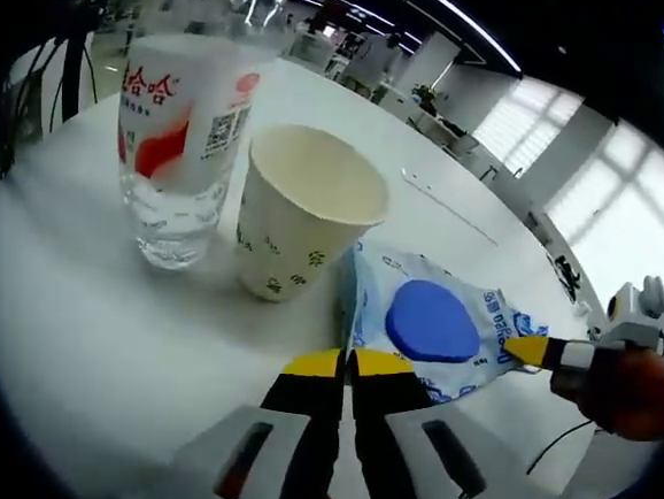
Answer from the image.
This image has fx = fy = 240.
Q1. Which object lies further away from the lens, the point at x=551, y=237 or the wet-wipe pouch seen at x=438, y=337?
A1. point at x=551, y=237

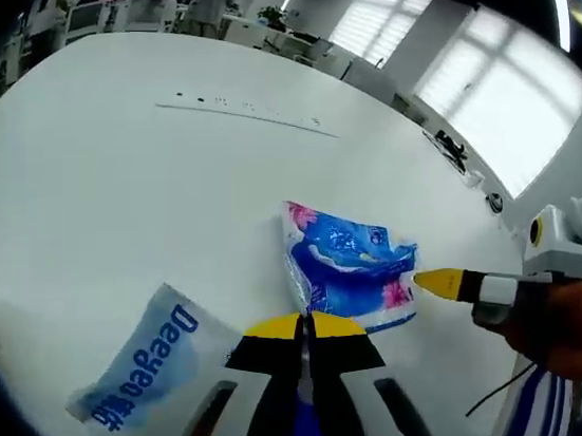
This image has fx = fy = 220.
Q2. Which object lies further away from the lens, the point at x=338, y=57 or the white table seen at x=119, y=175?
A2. point at x=338, y=57

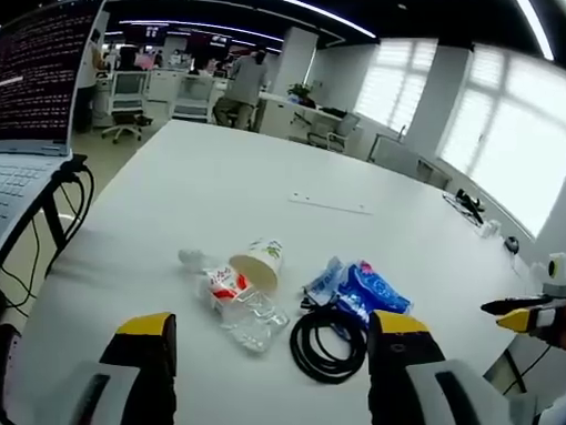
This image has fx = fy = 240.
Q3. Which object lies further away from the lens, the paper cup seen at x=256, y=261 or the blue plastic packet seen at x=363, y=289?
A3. blue plastic packet

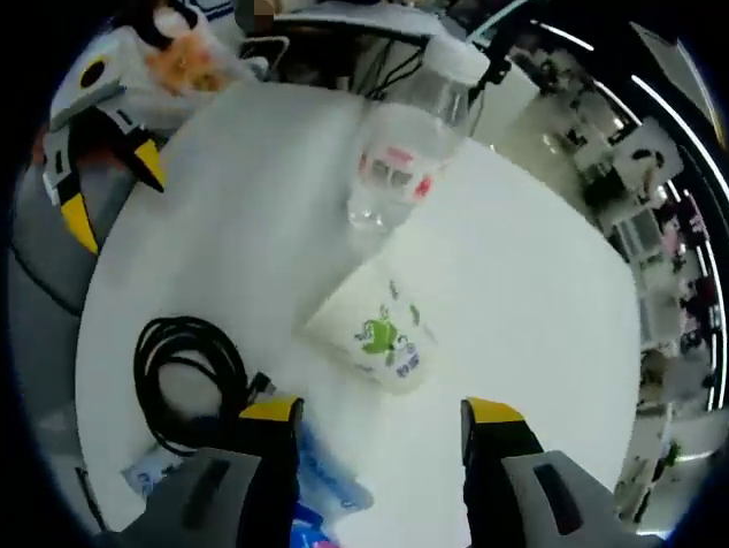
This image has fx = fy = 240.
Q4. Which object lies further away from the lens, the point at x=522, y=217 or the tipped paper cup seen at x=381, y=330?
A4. point at x=522, y=217

